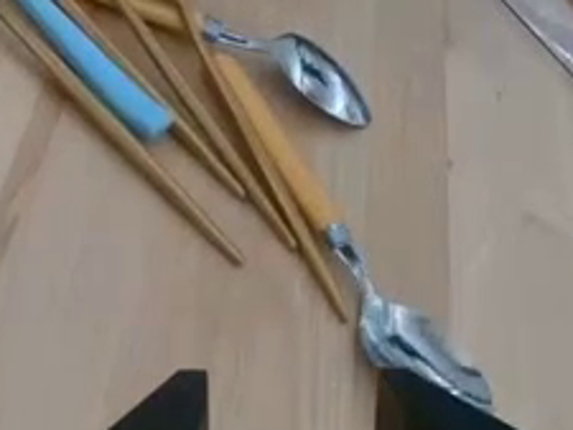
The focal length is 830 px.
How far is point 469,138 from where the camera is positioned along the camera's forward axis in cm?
44.9

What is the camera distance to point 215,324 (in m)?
0.298

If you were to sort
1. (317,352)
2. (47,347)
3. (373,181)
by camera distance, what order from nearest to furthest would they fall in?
1. (47,347)
2. (317,352)
3. (373,181)

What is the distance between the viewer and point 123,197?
0.308 meters

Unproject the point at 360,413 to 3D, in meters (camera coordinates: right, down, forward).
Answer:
(0.027, 0.075, 0.310)

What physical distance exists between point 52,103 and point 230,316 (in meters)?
0.108

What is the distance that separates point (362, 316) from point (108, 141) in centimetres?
12.3

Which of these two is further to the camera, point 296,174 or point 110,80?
point 296,174

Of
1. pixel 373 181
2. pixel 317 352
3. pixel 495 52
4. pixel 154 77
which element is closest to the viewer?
pixel 317 352

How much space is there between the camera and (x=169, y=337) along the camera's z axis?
28.4 centimetres

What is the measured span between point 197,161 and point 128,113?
3.5 cm

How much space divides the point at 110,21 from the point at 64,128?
0.223 feet

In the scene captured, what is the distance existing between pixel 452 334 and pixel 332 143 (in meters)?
0.102

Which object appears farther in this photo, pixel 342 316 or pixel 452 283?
pixel 452 283

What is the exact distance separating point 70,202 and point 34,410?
0.267 ft

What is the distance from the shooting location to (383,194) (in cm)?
38.8

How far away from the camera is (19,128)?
29.9cm

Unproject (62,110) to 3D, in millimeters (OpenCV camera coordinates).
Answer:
(-87, -40, 315)

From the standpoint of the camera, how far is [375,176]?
1.284ft

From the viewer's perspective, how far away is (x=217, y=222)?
1.068 ft

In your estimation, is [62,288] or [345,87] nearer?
[62,288]

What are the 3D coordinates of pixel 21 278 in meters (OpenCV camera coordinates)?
(-0.088, 0.021, 0.266)

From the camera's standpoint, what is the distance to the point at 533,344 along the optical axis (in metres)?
0.383
